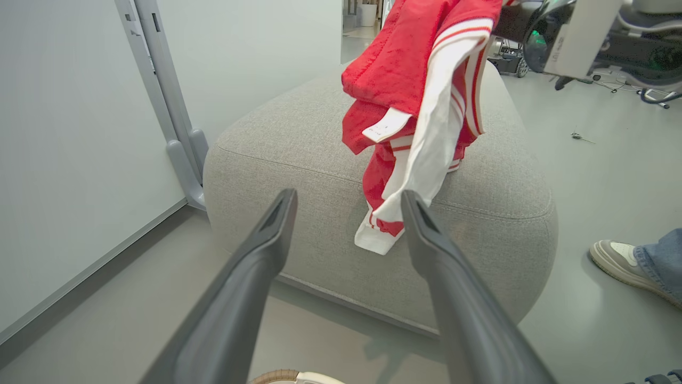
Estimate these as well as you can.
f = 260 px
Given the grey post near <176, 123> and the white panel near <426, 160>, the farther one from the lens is the grey post.
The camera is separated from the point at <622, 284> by 57.8 centimeters.
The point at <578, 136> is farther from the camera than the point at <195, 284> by 61.8 centimeters.
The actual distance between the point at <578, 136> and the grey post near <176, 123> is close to 168.6 centimeters.
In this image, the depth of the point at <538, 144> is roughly 113.0 centimeters.
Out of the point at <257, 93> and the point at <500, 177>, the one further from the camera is the point at <257, 93>.
